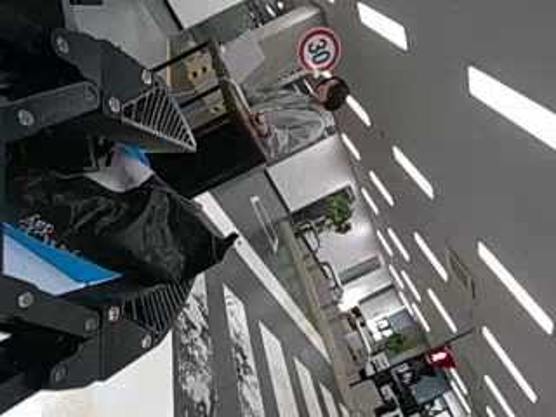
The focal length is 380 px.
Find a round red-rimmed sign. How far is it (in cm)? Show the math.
Pixel: (318, 51)
Edges: (297, 52), (339, 52)
Size in pixels = 339 − 297 = 42 px
Actual size ≈ 48.7 cm
Depth = focal length × actual size / size in pixels = 380 × 48.7 / 42 = 440.6 cm
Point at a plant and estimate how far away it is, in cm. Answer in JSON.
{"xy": [339, 212], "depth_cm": 911.2}
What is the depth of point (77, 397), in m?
0.419
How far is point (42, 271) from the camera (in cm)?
45.1
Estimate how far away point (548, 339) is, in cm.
414.0
